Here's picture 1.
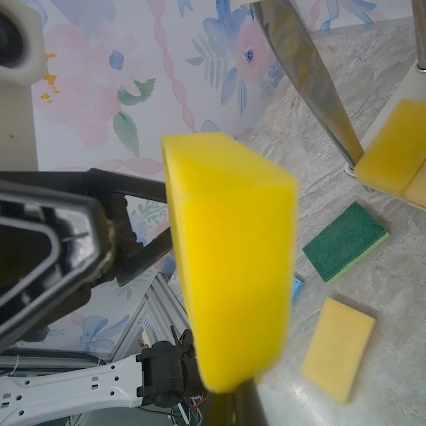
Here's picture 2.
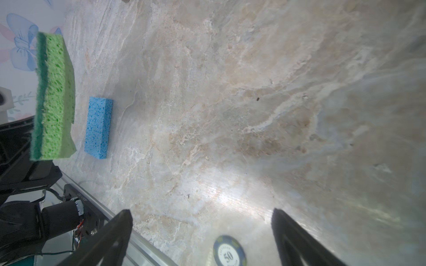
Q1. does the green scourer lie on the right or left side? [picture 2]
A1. left

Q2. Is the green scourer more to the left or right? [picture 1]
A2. right

